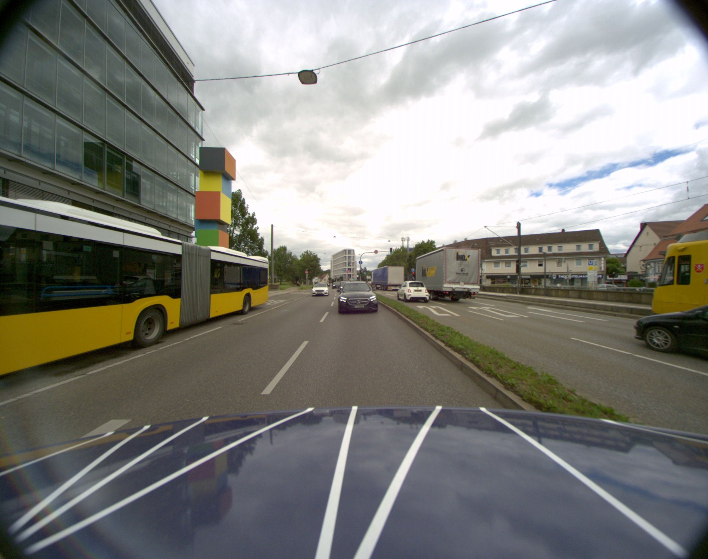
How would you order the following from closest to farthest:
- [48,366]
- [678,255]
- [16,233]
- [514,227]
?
1. [16,233]
2. [48,366]
3. [678,255]
4. [514,227]

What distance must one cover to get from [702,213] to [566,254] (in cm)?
1844

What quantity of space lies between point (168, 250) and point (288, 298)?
17.7m

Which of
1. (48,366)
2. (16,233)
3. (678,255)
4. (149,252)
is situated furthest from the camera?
(678,255)

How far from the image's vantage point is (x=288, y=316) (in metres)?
12.2

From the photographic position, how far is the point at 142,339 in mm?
6320

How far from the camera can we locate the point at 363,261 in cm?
3791

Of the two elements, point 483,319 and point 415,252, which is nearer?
point 483,319

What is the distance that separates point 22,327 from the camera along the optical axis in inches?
147

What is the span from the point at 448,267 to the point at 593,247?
5097cm

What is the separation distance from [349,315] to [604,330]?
935 centimetres

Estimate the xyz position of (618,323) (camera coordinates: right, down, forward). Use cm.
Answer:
(1090, 171, 1029)

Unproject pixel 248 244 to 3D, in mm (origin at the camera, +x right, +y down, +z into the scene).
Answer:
(-15248, -5450, 35617)

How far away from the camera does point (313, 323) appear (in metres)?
9.76

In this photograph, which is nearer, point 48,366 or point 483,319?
point 48,366

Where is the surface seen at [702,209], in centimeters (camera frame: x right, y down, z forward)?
(4360, -912, 3119)

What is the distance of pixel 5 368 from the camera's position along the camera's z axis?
358cm

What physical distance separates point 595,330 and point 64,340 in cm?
1403

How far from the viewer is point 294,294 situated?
98.4 ft

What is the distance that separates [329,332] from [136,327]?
490cm

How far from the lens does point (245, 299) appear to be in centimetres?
1205

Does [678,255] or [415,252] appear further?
[415,252]

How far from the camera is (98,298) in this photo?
498 centimetres
